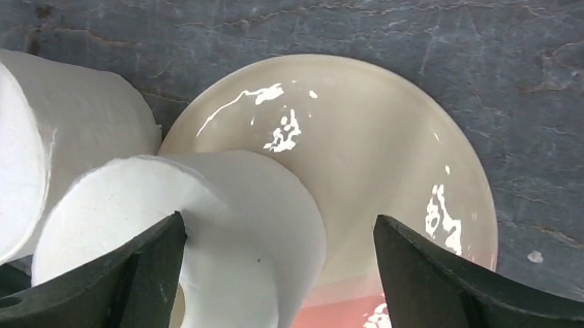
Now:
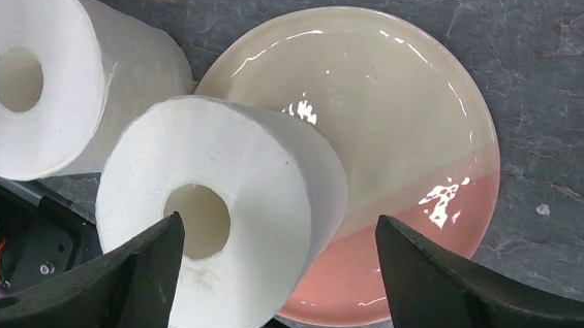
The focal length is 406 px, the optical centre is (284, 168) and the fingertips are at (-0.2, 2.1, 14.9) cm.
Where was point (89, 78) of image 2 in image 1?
[27, 152]
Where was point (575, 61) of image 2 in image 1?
[560, 96]
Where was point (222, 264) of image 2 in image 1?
out of view
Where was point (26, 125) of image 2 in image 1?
out of view
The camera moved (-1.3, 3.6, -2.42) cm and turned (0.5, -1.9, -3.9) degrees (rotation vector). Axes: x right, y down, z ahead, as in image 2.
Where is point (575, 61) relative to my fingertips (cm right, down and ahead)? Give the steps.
In image 1: (560, 96)
Lens distortion: small
With the camera's turn undone = (560, 96) rotated by (-0.5, 1.9, 3.9) degrees = (584, 118)
Shift in y = 118 - 61 = 57 px
Pixels from centre = 118 - 168 = -50 px
Depth = (focal length * move down - pixels from centre * move ahead) / shift = (406 * 3.6 - (-50) * (-2.42)) / 57 = (1461.6 - 121) / 57 = 1340.6 / 57 = 23.5 cm
Right of the camera: about 17.1 cm
Down from the camera: about -6.3 cm
From the fingertips = (right, down, depth) - fingertips = (17.1, -6.3, 23.5) - (-0.2, 2.1, 14.9) = (17.3, -8.4, 8.6) cm
Between the fingers? no
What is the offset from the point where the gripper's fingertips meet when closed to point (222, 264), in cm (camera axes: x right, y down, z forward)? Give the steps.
In image 1: out of view, so can't triangulate
Depth by eye: about 18.0 cm
Right of the camera = (x - centre x) * depth / focal length = (222 - 284) * 18.0 / 406 = -2.7 cm
Down from the camera = (y - centre y) * depth / focal length = (264 - 168) * 18.0 / 406 = 4.3 cm
From the fingertips = (right, down, depth) - fingertips = (-2.7, 4.3, 18.0) - (-0.2, 2.1, 14.9) = (-2.5, 2.2, 3.1) cm
Between the fingers? no
